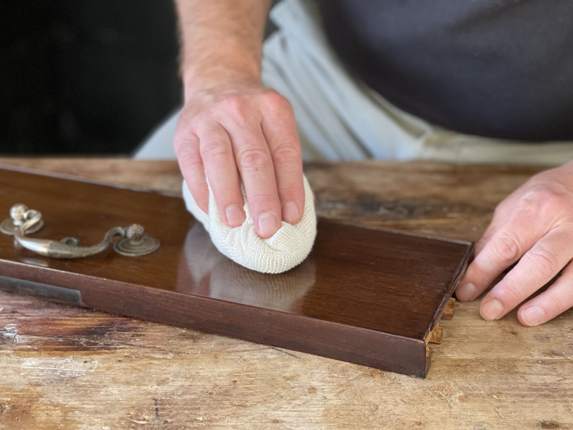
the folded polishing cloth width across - 8.8 cm
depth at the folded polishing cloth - 58.2 cm
